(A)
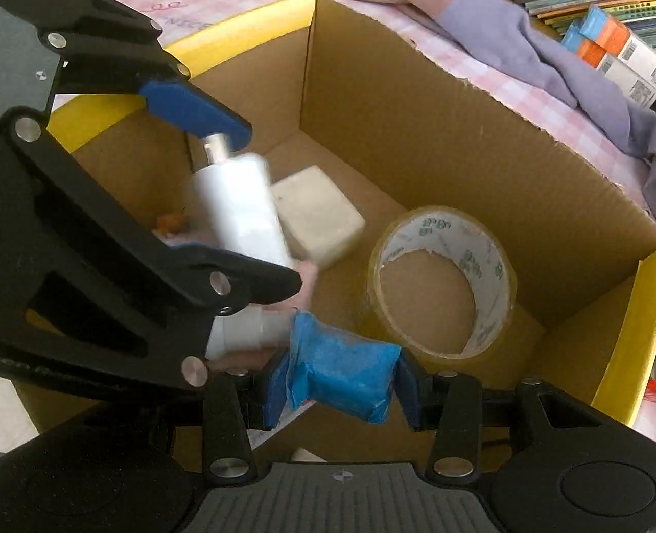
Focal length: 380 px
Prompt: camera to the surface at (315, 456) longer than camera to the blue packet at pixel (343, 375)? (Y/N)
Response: Y.

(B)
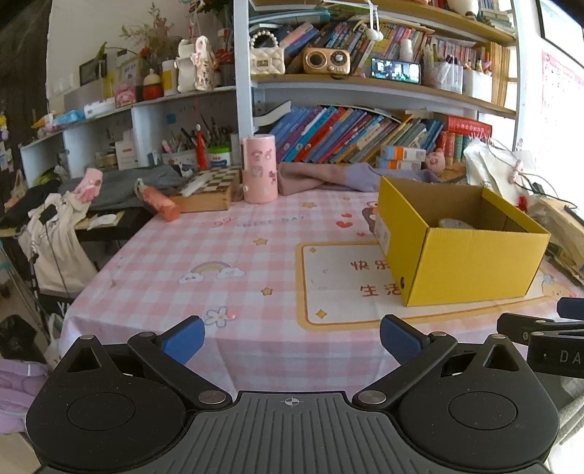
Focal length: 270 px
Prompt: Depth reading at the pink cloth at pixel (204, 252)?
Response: About 0.460 m.

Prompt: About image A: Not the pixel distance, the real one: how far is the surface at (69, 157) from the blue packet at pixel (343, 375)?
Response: About 0.104 m.

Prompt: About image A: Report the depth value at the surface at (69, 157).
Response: About 0.068 m.

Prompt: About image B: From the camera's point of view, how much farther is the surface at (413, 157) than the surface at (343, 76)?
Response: About 0.124 m.

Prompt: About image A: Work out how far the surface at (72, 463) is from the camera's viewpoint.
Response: About 0.049 m.

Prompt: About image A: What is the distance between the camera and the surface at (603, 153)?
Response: About 0.329 m.

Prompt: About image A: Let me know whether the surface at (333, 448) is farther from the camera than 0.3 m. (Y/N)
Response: N.

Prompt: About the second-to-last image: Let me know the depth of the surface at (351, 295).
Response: About 0.219 m.

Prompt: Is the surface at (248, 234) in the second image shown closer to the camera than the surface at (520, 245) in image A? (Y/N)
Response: N.

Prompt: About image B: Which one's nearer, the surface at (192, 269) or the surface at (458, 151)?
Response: The surface at (192, 269).

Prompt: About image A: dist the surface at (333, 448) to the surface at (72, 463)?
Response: About 0.153 m.

